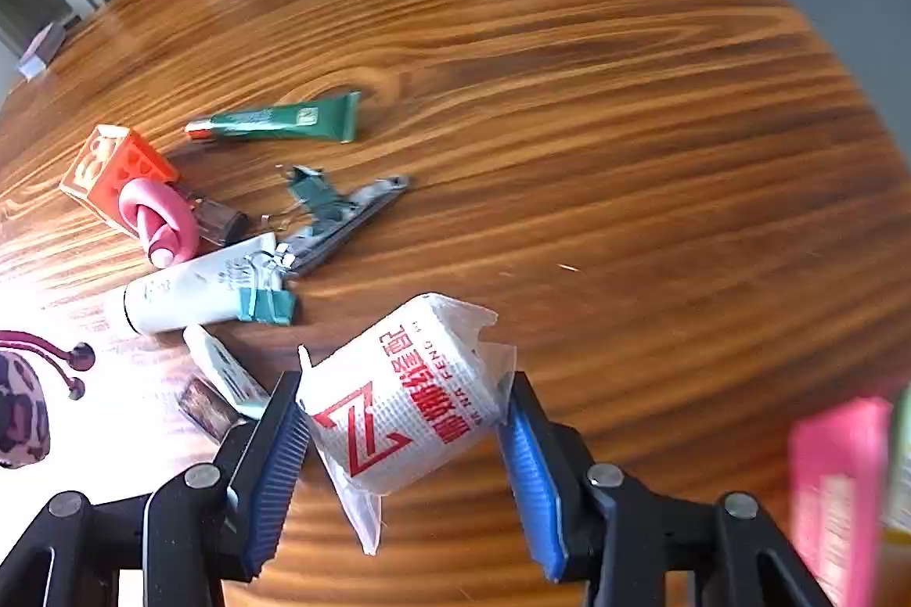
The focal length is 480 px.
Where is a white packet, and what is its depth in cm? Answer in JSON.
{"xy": [413, 391], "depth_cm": 9.7}
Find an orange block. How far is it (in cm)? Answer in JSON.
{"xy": [113, 155], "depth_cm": 24.8}
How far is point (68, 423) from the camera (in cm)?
23.9
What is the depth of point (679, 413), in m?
0.156
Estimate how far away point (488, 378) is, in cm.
9.9
